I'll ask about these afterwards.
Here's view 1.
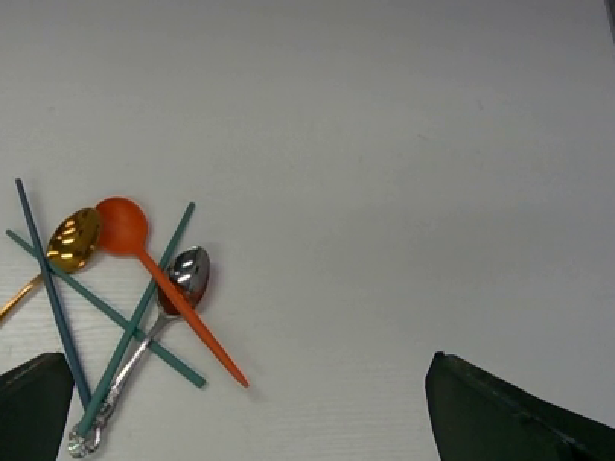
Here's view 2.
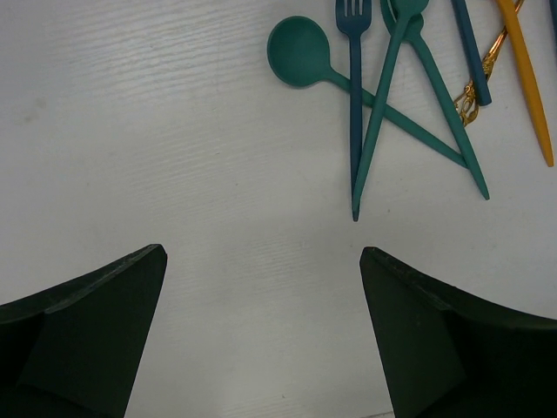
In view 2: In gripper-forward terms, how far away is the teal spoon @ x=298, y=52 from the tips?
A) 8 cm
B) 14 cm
B

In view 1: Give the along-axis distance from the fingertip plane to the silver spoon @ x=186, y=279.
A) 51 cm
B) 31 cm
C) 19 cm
C

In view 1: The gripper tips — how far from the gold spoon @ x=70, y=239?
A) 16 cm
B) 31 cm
B

